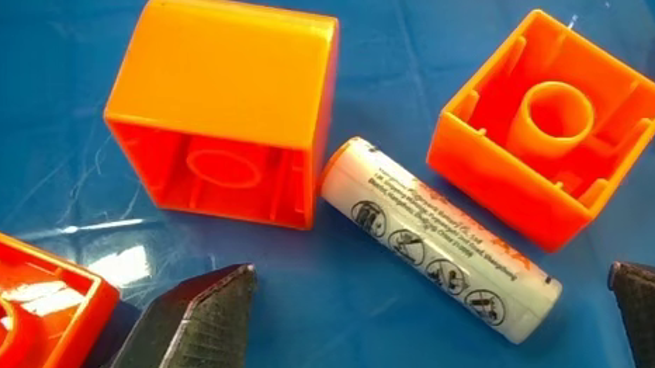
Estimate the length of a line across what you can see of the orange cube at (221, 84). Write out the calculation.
Physical span ≈ 3.9 cm
Opposite edges: (201, 212), (235, 2)
Span in the image = √((235 - 201)² + (212 - 2)²) = 213 px
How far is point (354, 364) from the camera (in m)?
0.109
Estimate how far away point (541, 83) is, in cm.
10.9
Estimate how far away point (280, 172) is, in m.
0.100
